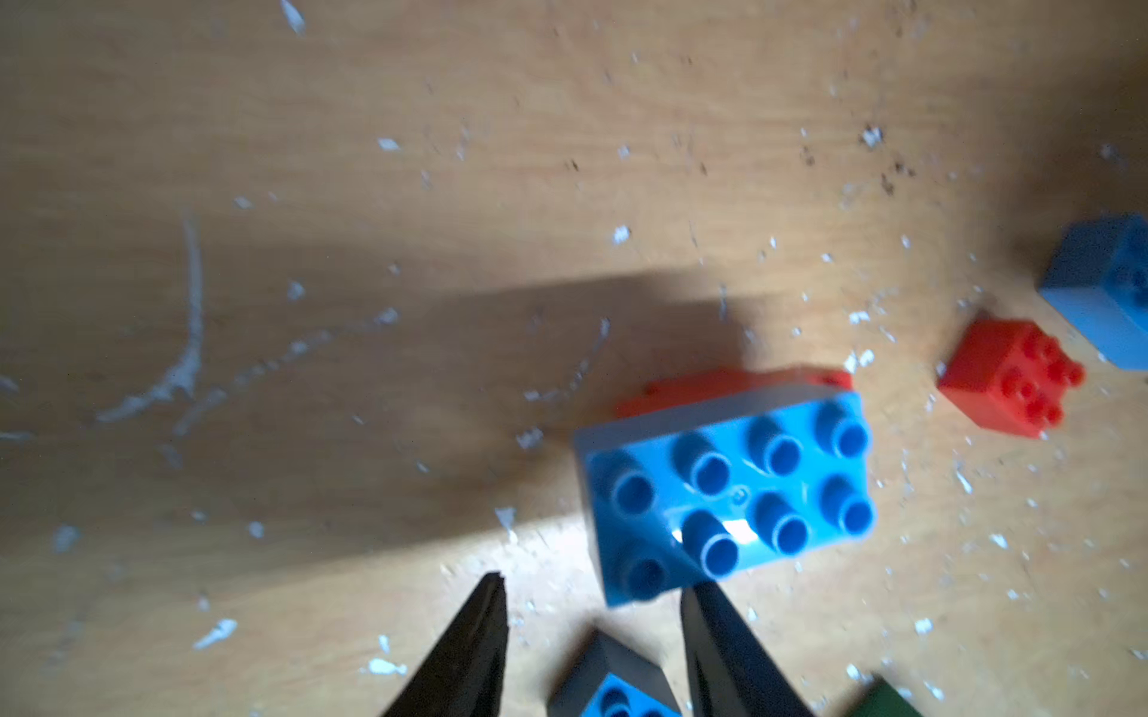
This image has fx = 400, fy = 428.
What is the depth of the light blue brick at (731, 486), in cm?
8.9
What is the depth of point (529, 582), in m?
0.138
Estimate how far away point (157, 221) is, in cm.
10.8
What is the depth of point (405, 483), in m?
0.127
